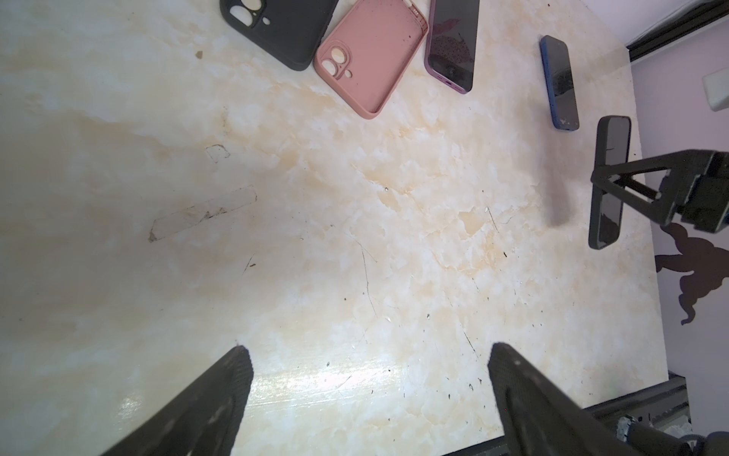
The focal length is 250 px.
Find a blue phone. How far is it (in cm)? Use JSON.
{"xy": [555, 56], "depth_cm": 42.5}
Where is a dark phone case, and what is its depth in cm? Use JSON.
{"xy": [289, 38], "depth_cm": 21.7}
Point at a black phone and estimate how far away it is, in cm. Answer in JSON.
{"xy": [613, 125], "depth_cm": 30.0}
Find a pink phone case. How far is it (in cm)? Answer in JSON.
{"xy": [378, 37], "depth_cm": 26.6}
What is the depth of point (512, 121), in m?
0.360
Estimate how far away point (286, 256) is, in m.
0.199
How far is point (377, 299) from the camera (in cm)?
23.0
